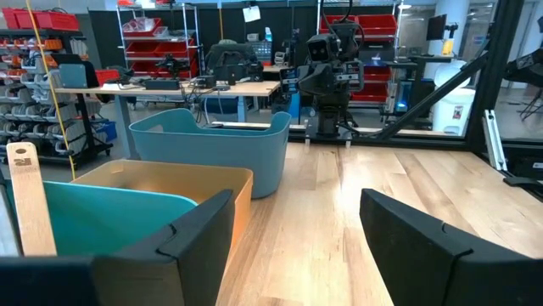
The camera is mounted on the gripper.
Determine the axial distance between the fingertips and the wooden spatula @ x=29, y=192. 5.0 in
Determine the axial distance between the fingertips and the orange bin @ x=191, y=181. 12.4 in
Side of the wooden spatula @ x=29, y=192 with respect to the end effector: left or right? left
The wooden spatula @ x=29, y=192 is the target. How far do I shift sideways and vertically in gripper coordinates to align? left by 9.3 in, then down by 2.4 in
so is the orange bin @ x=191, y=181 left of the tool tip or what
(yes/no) yes
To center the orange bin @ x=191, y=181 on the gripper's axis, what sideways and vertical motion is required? left by 5.8 in, then down by 5.5 in
